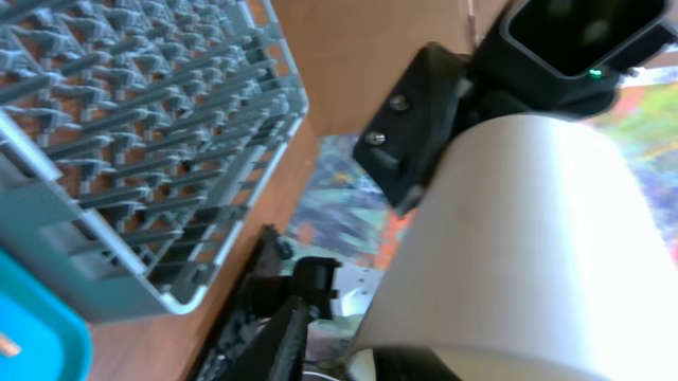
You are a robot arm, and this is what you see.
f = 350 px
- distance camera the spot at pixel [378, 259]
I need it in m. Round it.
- 1.15 m
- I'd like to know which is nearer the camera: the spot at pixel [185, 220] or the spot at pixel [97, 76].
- The spot at pixel [97, 76]
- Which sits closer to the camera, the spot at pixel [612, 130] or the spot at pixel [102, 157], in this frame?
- The spot at pixel [102, 157]
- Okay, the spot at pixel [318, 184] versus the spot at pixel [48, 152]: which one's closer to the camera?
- The spot at pixel [48, 152]
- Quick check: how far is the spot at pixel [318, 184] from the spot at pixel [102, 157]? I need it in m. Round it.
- 0.71 m
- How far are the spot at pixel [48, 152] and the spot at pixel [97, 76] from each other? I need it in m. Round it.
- 0.12 m
